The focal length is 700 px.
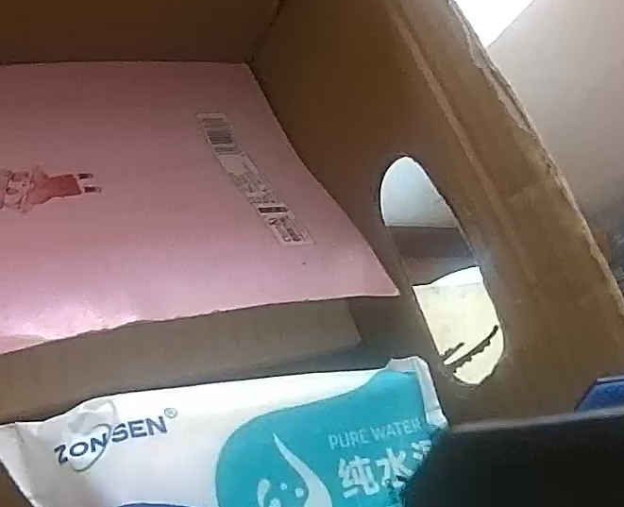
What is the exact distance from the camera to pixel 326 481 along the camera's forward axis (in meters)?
0.141

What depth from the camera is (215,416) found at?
0.139 meters

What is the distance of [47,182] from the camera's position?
0.211 meters

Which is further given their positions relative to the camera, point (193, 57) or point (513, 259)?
point (193, 57)

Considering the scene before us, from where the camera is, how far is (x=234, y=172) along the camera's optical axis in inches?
9.65

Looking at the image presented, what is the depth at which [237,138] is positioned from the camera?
0.261 metres

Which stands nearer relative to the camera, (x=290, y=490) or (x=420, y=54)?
(x=290, y=490)

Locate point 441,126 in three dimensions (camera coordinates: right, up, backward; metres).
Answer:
(0.040, 0.040, -0.218)

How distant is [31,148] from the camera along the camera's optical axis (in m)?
0.220

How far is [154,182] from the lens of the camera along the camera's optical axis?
0.228m

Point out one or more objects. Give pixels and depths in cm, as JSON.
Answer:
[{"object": "wipes pack", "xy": [234, 491], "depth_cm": 13.3}]

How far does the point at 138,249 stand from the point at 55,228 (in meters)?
0.026

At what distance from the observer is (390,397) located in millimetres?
158

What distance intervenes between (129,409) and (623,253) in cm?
114.5

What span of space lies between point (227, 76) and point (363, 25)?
0.068m

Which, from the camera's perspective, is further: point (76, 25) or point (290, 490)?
point (76, 25)

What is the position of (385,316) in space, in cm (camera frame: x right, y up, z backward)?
(2.5, -2.2, -24.3)

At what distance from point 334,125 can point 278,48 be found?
53mm
